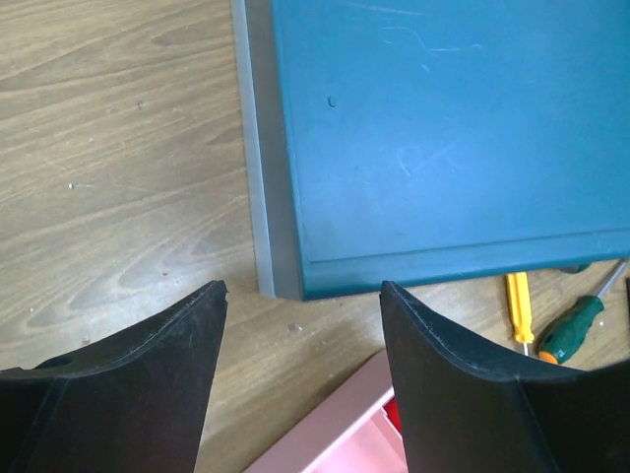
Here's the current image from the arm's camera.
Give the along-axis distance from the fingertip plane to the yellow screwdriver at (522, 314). around 9.2 cm
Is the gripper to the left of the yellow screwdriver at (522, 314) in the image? yes
